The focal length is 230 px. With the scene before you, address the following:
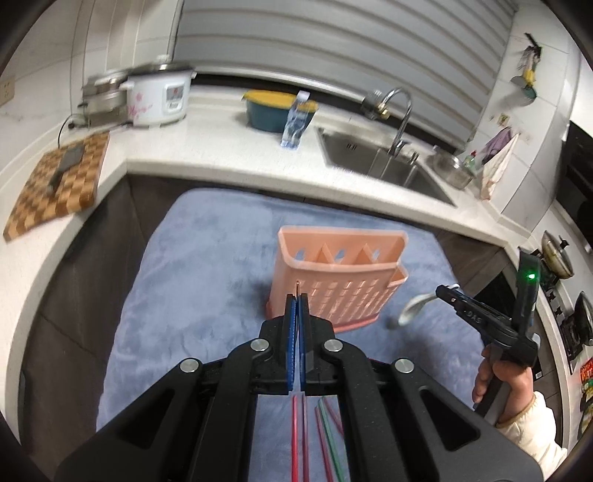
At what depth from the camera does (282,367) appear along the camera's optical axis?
7.3 centimetres

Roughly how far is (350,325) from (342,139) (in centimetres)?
86.2

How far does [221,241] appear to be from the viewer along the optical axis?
0.417 m

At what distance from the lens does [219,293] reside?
1.110 ft

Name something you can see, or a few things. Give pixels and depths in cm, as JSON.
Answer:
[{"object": "rice cooker", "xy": [158, 95], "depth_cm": 51.7}, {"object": "white counter", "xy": [222, 155], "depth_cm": 54.6}, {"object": "thin red chopstick", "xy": [298, 286], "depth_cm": 25.0}, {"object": "blue-grey mat", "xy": [192, 281], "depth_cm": 34.0}, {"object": "pink perforated utensil holder", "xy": [339, 276], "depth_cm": 25.0}, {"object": "teal basin", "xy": [272, 109], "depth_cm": 64.9}]

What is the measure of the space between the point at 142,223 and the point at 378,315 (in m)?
0.719

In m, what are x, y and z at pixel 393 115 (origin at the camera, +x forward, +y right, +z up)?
(0.998, 0.509, 0.660)

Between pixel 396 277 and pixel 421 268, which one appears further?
pixel 421 268

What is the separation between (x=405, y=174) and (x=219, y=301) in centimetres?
104.8

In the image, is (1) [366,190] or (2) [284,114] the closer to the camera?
(1) [366,190]

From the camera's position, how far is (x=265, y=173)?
0.529 meters

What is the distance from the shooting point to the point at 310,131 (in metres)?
0.853

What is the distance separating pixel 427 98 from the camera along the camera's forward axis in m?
0.880

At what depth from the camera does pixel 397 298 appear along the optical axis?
15.88 inches

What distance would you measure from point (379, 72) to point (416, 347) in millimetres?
1114

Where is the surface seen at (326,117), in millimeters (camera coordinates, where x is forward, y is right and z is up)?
(944, 136, 573)

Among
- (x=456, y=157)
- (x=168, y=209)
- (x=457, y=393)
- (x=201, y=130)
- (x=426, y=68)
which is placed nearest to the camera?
(x=457, y=393)

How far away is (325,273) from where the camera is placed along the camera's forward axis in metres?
0.245
